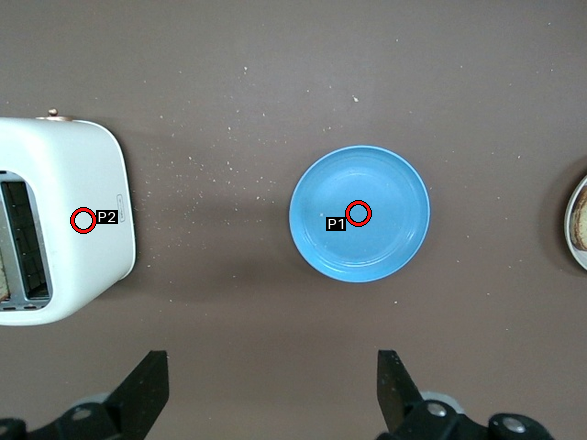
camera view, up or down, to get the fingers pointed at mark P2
Up.
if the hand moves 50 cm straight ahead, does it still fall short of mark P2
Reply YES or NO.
NO.
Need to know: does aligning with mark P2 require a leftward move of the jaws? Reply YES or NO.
YES.
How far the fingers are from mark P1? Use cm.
About 37.7 cm.
